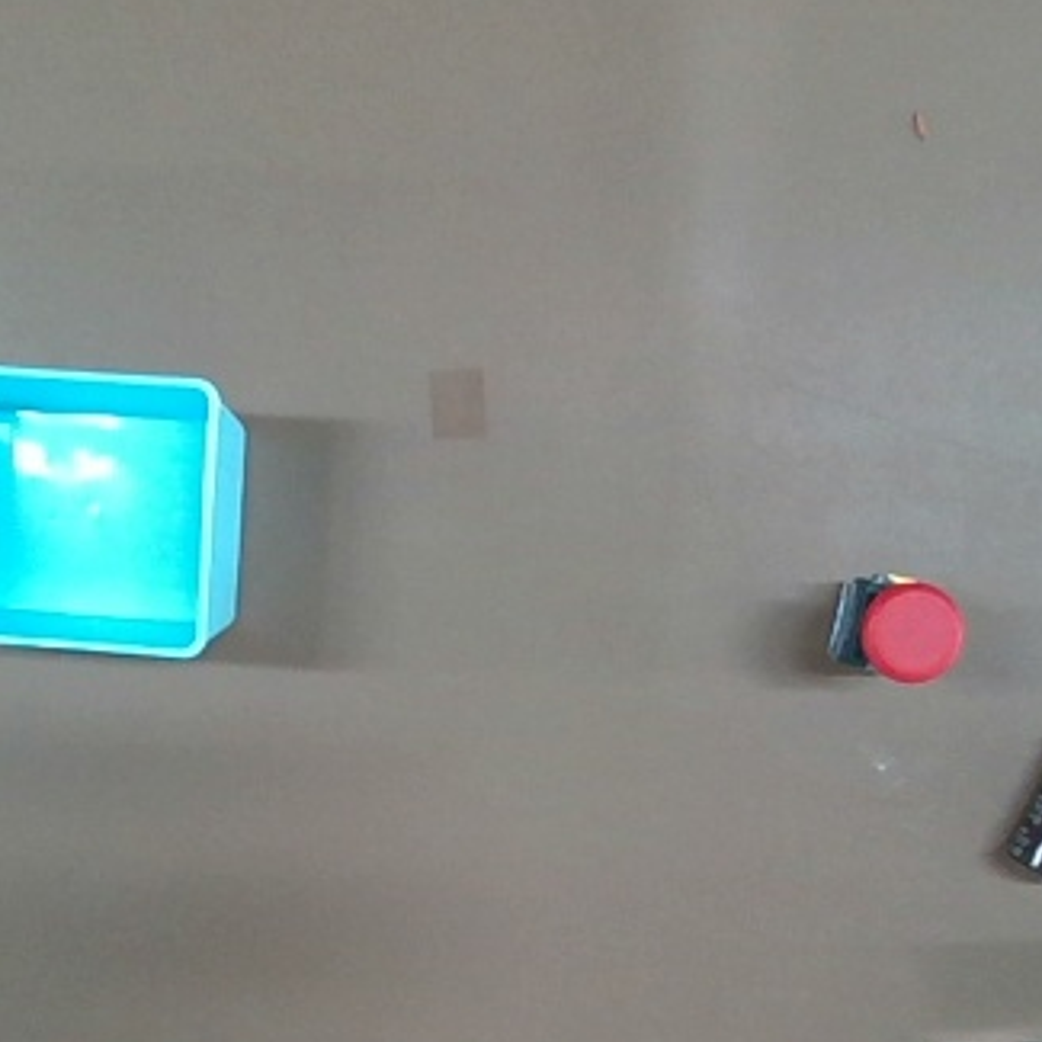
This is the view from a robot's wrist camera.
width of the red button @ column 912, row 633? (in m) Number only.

0.039

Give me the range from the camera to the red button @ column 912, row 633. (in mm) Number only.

470

